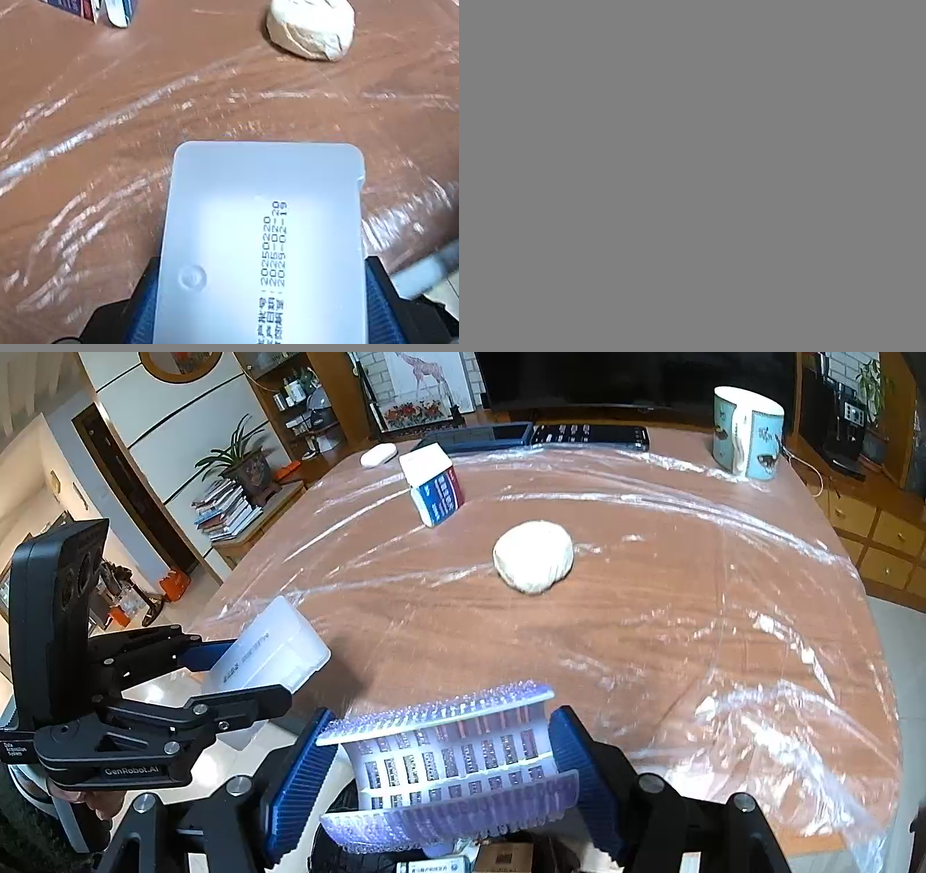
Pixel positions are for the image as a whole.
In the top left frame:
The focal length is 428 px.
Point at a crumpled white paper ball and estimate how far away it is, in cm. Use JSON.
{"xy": [312, 23], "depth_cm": 23.6}
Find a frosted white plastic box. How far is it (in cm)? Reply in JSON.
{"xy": [263, 291], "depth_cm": 9.8}
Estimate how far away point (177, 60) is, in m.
0.241
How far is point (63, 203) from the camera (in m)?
0.182
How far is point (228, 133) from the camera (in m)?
0.214
